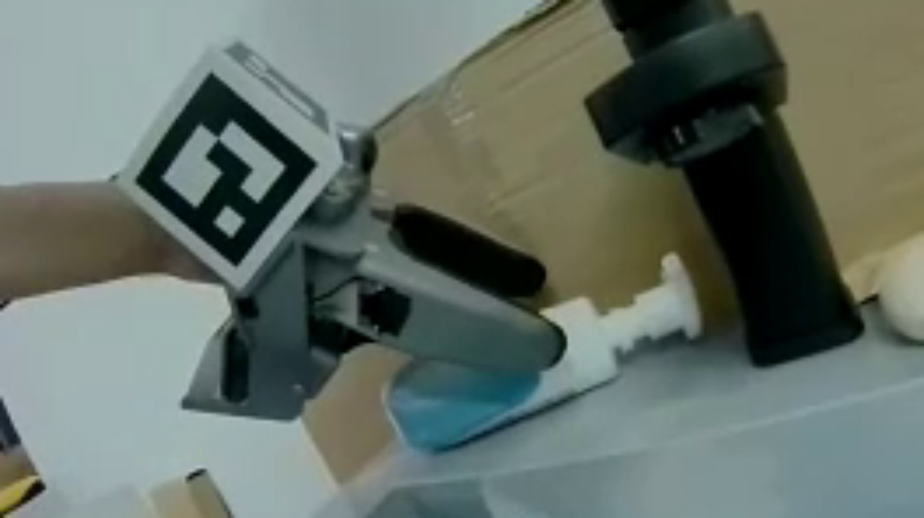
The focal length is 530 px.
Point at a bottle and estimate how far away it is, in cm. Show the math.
Position in the image: (435, 400)
Edge pixels: (392, 422), (695, 296)
Apparent size = sqrt((695 - 392)^2 + (422 - 296)^2) = 328 px
Physical size: about 16.7 cm
Distance = focal length * physical size / apparent size = 530 * 16.7 / 328 = 27.0 cm
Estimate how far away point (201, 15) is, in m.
0.44
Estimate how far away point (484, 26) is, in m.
0.33
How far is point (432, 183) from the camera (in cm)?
34.3
